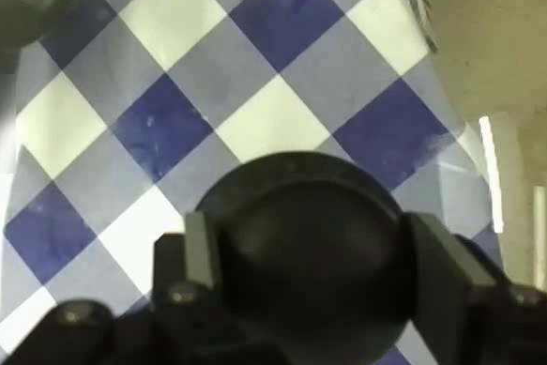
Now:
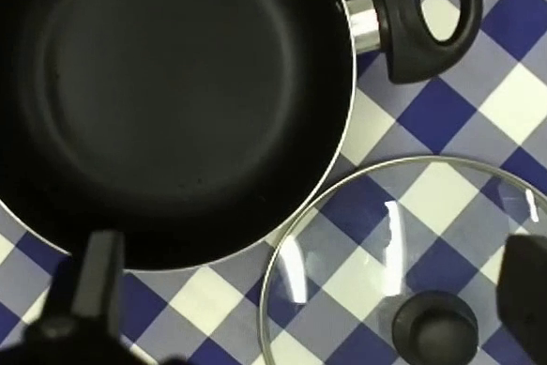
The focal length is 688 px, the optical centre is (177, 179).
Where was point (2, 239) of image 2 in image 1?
out of view
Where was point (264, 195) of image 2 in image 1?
out of view
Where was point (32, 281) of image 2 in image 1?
out of view
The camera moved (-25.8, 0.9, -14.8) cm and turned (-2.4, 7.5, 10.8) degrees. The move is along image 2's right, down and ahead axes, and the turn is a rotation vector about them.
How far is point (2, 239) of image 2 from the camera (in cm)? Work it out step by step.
Match in image 1: out of view, so can't triangulate
Depth ≈ 54.4 cm
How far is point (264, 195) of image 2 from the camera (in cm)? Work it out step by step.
Match in image 1: out of view, so can't triangulate
Depth ≈ 48.4 cm
